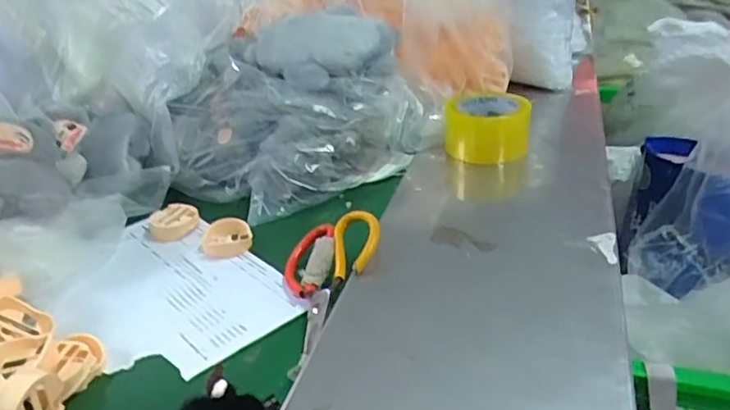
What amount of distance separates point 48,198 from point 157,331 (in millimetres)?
207

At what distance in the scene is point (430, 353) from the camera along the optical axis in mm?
463

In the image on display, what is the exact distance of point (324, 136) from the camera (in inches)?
29.62

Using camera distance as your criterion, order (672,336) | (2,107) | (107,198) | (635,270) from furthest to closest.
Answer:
(635,270) > (2,107) > (107,198) > (672,336)

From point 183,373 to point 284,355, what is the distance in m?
0.086

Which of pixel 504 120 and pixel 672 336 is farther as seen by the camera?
pixel 504 120

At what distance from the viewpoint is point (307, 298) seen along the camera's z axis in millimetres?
568

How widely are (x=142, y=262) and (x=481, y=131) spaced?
0.444 meters

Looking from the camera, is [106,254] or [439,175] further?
[439,175]

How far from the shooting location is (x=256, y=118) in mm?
747

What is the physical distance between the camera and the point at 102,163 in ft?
2.404

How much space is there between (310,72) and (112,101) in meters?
0.268

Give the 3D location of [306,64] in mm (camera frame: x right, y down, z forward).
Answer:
(-75, -180, 769)

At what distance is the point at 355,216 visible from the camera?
0.620 m

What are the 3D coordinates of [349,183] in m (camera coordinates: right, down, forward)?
(-0.020, -0.028, 0.768)

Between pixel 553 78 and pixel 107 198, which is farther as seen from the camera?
pixel 553 78

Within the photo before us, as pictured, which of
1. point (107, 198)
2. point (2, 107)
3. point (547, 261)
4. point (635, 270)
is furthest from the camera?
point (635, 270)

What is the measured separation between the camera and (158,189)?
0.770 metres

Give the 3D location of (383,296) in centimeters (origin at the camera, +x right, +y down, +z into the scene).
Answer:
(1.6, 8.1, 53.4)

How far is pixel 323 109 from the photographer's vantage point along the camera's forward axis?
2.486 feet

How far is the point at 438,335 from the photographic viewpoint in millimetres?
479

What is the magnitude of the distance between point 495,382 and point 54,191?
1.670 feet

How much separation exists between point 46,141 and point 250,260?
31.0 cm
